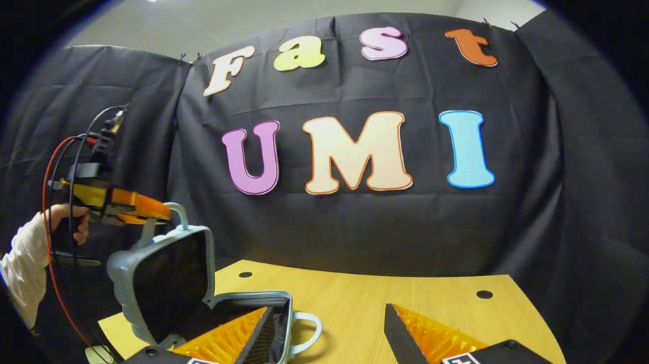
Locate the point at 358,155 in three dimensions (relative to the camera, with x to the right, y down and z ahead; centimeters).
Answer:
(11.7, -10.4, 77.6)

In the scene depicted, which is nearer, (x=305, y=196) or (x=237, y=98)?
(x=305, y=196)

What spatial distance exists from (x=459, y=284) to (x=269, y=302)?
0.61m

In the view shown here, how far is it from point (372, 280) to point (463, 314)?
35.8 centimetres

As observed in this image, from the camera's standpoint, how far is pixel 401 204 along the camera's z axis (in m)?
0.72

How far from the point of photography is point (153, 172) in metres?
0.97

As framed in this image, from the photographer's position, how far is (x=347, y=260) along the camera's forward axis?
0.78 meters

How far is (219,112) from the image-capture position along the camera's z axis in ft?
3.34

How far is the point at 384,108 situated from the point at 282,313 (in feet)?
2.73

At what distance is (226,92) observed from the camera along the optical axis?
1.05 metres

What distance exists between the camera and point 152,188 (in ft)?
3.13

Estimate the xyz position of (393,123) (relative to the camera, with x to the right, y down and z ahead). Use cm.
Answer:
(24.0, -24.2, 75.9)

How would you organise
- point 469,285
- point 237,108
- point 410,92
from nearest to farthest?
point 469,285 < point 410,92 < point 237,108

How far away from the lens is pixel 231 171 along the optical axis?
918 mm

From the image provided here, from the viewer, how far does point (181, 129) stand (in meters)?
1.08

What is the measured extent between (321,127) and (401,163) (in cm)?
33.0

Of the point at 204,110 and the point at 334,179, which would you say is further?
the point at 204,110

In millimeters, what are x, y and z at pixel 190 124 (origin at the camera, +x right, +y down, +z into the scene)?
(-725, -384, 1059)

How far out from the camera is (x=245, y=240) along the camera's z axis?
0.92m

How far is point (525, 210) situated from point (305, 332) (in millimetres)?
841

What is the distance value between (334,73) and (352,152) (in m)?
0.44

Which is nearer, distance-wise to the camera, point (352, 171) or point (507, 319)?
point (507, 319)

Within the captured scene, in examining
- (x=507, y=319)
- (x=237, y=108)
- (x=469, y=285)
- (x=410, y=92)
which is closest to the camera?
(x=507, y=319)
